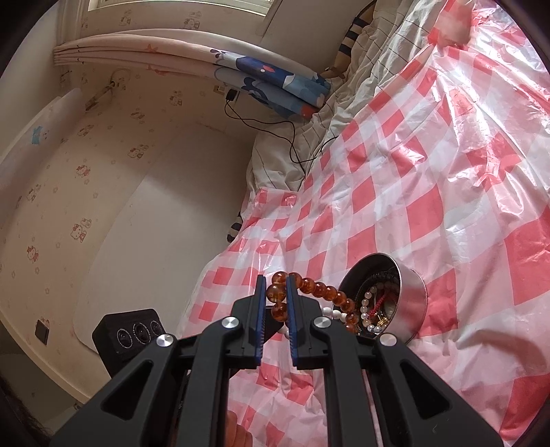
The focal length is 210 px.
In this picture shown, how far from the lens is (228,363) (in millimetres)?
67

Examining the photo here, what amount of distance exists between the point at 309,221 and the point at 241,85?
0.620 metres

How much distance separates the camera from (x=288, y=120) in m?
0.805

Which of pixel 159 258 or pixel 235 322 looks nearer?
pixel 235 322

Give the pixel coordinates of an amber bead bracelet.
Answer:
[327, 292]

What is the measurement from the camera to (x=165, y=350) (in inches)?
2.33

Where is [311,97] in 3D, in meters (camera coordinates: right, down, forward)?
(0.131, -0.498, 0.672)

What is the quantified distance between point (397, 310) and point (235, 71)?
2.931 ft

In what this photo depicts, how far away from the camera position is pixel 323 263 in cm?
35.9

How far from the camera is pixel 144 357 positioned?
0.053m

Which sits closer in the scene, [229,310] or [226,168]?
[229,310]

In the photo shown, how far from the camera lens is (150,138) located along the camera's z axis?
98.4cm

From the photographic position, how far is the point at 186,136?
108.0cm

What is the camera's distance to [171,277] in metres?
0.771

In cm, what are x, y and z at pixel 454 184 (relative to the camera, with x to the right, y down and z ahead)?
(18.3, -4.8, 15.6)

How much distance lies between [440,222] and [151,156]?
47.46 inches

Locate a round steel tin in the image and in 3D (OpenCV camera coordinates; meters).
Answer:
(410, 292), at (0.118, 0.054, 0.153)

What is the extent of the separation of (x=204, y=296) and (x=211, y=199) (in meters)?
0.551

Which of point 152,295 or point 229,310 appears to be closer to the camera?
point 229,310
